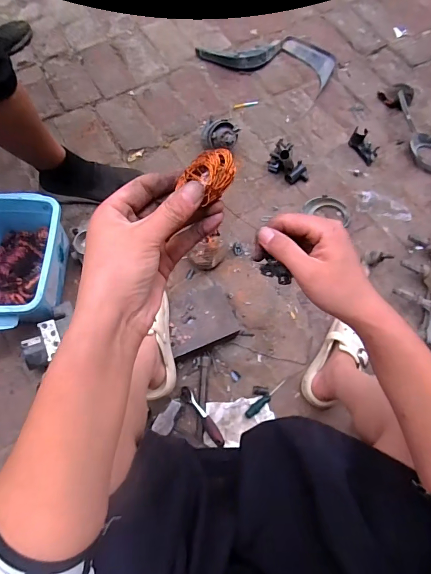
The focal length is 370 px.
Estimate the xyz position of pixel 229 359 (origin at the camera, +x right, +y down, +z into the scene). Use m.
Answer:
(0.032, 0.165, 0.842)

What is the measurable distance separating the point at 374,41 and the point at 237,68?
0.440 metres

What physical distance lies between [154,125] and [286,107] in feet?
1.276

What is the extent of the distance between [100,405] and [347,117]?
3.546 ft

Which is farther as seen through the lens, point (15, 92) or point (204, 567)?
point (15, 92)

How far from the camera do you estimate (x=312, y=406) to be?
805mm

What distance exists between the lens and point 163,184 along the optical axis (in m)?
0.287

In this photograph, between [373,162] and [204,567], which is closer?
[204,567]

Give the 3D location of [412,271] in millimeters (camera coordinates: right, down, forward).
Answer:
(468, -37, 878)

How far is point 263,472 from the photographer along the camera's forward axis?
0.491 meters

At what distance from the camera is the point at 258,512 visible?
1.550 feet

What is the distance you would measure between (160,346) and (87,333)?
1.626ft

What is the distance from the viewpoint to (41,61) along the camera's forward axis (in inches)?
43.29

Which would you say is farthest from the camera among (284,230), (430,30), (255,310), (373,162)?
(430,30)

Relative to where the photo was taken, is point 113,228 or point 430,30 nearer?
point 113,228

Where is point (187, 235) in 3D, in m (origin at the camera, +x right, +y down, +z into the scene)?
(-0.022, -0.040, 0.289)

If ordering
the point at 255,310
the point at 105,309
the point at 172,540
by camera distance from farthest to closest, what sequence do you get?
the point at 255,310, the point at 172,540, the point at 105,309

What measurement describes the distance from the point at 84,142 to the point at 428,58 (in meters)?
1.053

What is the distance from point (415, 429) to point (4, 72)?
30.46 inches

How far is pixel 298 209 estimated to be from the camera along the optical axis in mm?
963

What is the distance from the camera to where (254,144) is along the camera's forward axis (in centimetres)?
103.3

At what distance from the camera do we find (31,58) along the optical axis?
3.612 feet

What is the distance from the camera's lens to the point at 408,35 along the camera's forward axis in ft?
3.760
